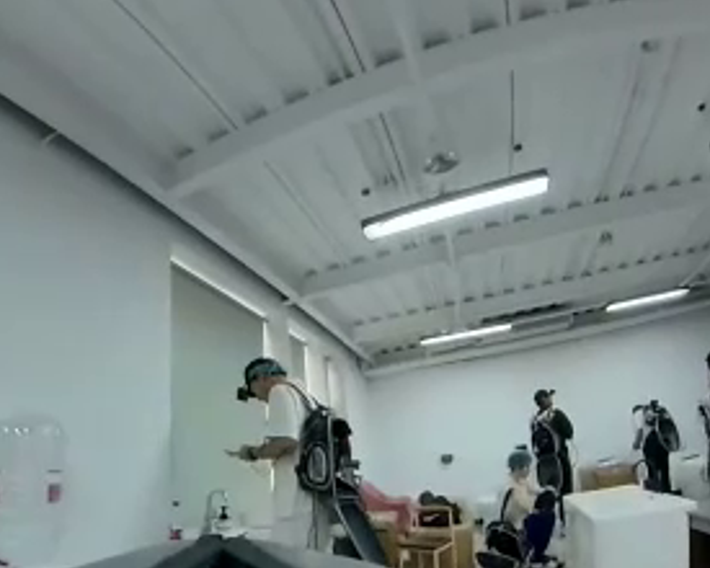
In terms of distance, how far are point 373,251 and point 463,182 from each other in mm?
1099

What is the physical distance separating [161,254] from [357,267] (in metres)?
2.029

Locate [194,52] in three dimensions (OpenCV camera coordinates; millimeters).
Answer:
(-686, -1133, 1668)

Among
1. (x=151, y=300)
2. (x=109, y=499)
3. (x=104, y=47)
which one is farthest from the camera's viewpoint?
(x=151, y=300)

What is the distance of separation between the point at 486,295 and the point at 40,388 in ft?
15.940

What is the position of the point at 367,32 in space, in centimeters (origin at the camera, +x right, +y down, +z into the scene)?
(11.6, -119.2, 179.9)

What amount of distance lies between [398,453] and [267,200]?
3.943m

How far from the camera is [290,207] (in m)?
2.953

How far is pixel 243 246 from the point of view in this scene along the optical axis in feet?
9.859

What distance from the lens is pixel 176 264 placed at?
2.591 m

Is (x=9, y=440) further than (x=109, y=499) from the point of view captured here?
No

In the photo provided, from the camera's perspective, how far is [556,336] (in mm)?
5170

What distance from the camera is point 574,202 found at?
3.424 meters

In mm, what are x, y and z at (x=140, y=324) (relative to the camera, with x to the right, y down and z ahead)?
(-1143, 194, 1887)

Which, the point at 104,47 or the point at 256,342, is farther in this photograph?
the point at 256,342

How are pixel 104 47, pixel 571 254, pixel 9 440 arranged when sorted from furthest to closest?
pixel 571 254 → pixel 104 47 → pixel 9 440

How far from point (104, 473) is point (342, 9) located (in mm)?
2350

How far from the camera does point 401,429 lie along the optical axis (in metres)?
5.271

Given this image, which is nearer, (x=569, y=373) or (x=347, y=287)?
(x=347, y=287)

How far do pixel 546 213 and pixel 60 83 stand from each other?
12.081ft

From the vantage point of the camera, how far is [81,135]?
1.626 meters

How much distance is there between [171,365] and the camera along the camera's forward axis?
2.042m

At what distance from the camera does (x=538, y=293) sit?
16.192 ft
